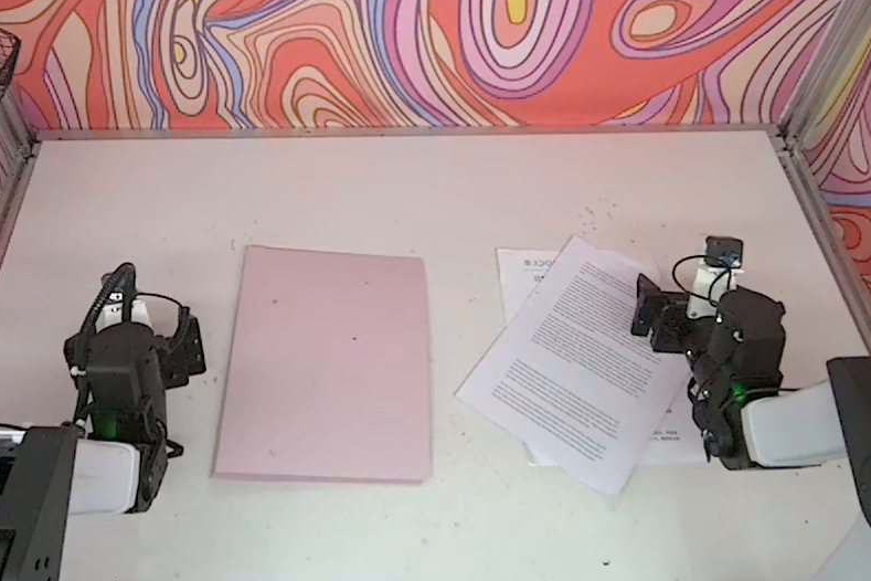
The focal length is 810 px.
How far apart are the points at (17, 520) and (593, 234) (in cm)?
84.2
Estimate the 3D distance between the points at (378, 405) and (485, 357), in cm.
14.7
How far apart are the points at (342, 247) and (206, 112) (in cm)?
32.9
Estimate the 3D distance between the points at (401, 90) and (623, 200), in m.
0.364
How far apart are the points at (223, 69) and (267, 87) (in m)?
0.071
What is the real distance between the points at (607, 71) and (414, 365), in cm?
54.8
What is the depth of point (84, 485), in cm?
59.0
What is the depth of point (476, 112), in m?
1.263
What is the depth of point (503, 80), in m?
1.219
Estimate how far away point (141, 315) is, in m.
0.841
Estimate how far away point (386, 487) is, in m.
0.891
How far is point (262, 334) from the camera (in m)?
0.995
